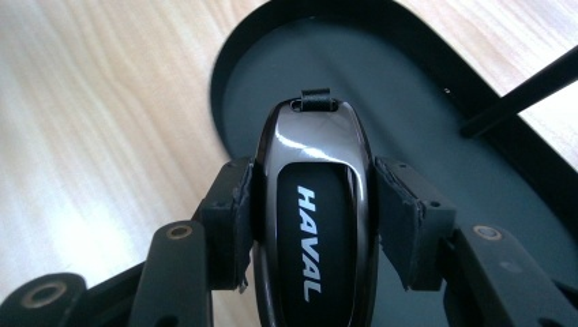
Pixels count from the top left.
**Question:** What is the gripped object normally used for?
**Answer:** It is normally used to lock and unlock a car.

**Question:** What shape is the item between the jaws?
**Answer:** It is a long, rounded oval.

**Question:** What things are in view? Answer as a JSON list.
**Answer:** ["car key fob", "black tray", "thin black rod", "wood-grain surface", "gripper jaws"]

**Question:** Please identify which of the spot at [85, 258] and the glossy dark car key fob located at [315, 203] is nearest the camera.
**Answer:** the glossy dark car key fob located at [315, 203]

